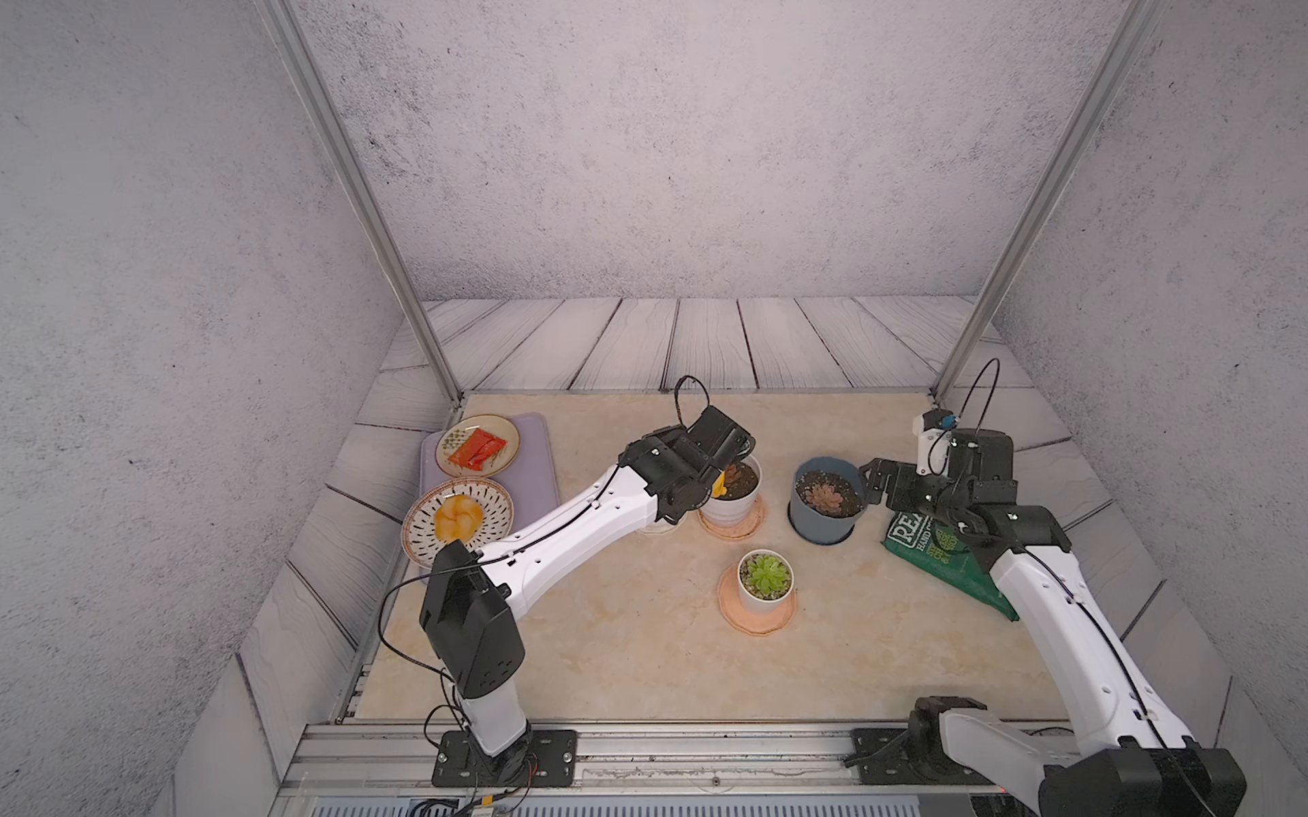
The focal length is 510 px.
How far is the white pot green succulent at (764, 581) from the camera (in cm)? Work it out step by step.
Physical size ≈ 9.3 cm
Edge pixels: (736, 581), (793, 581)
Size in the image = 793 − 736 = 57 px
Depth = focal length × physical size / size in the image = 510 × 9.3 / 57 = 83.2 cm
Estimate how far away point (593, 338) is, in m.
1.152
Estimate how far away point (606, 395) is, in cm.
123.7
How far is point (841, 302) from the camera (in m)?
1.085
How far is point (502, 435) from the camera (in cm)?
112.8
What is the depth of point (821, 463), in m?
0.951
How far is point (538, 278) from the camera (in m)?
1.044
